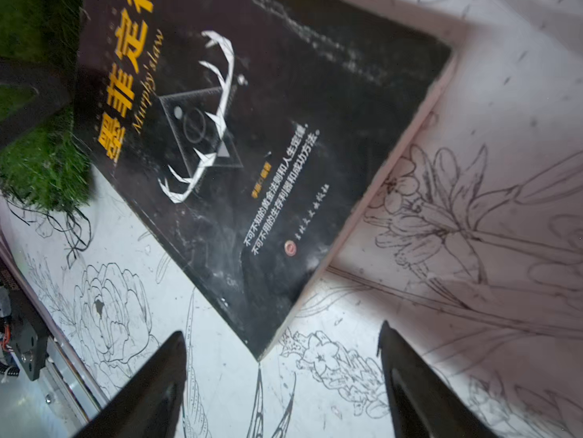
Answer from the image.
### After giving the photo a quarter turn to the right, is the gripper below or above the turf?
(A) below
(B) above
A

### If the gripper swept sideways toward the turf, which of its sides, left or right, would the gripper reach first, as seen from the camera?
(A) right
(B) left
A

